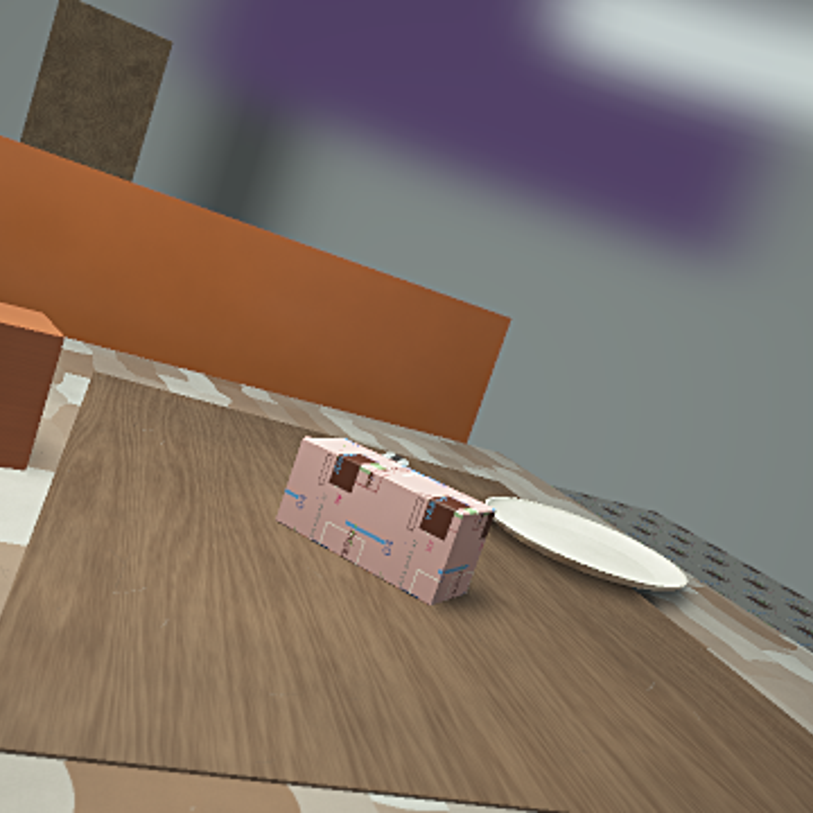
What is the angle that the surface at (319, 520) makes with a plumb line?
0 degrees.
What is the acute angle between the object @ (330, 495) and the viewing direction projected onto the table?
61 degrees.
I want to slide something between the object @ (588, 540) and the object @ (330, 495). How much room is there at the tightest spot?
0.12m.
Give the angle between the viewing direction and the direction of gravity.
83 degrees.
